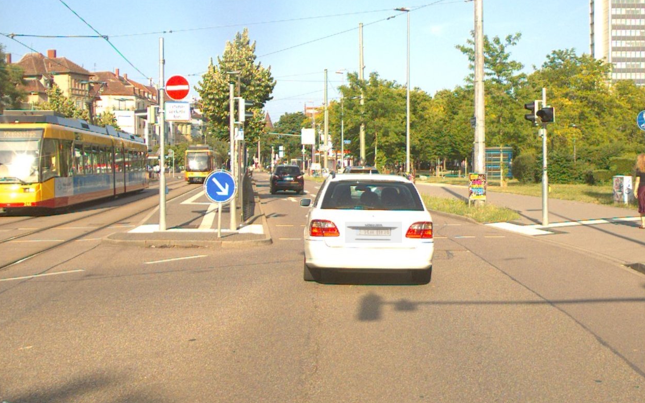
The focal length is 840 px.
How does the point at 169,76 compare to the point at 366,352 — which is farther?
the point at 169,76

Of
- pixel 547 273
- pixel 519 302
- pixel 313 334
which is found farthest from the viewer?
pixel 547 273

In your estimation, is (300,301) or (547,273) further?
(547,273)

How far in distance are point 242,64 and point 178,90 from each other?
1310 centimetres

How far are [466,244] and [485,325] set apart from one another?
876cm

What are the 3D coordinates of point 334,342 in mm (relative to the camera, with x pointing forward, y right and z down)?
(7349, 110, 1168)

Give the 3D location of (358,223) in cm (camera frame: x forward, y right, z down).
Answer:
(1114, 48, 28)

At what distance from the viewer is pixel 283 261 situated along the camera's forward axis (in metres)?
13.8

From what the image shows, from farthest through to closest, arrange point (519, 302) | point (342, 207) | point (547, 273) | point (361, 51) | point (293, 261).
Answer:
1. point (361, 51)
2. point (293, 261)
3. point (547, 273)
4. point (342, 207)
5. point (519, 302)

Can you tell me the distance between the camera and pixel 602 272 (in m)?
12.0

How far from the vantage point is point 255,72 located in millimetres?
33912

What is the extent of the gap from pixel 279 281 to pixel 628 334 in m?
5.06

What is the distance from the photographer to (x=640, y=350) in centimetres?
699

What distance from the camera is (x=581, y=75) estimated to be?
7739 centimetres

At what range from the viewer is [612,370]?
647 cm

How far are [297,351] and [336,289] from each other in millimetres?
3577

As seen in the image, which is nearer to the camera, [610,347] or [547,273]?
[610,347]

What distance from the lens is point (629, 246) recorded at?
602 inches

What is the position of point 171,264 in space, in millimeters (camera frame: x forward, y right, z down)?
(13263, -2332, 931)

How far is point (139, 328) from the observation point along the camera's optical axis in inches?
325

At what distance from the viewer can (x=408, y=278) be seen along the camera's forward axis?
11.5m

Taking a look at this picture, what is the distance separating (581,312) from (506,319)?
102cm

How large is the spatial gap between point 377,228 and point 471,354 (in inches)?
146
